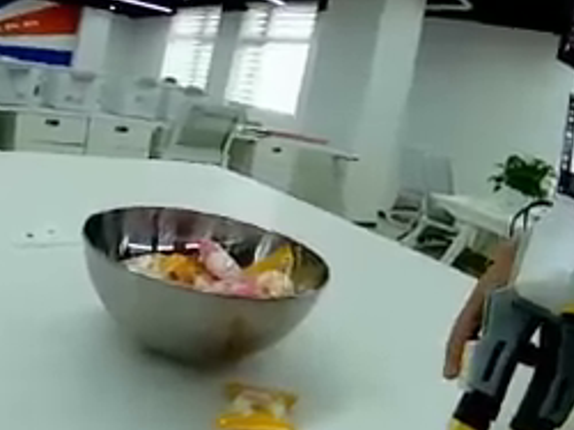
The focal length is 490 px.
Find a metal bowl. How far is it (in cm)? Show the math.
Location: (198, 327)
Opposite edges: (88, 265), (308, 310)
Apparent span = √((308 - 88)² + (310 - 265)²) = 225 px
Actual span ≈ 15.7 cm
Depth = focal length · actual span / apparent span = 490 · 15.7 / 225 = 34.2 cm
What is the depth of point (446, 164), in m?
2.813
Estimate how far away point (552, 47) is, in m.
3.863
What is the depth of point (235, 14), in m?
5.843
